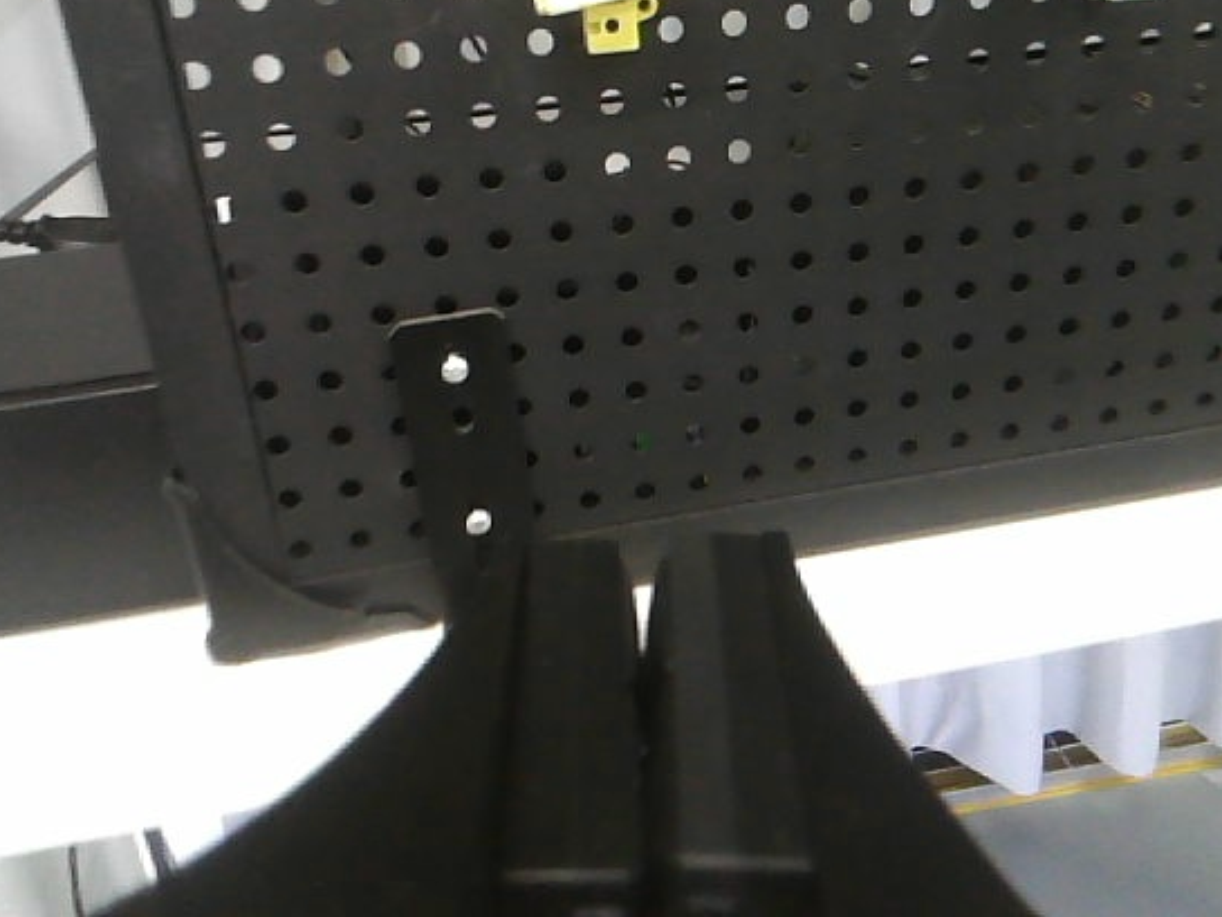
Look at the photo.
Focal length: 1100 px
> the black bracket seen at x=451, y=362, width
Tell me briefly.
It's about 2.9cm across.
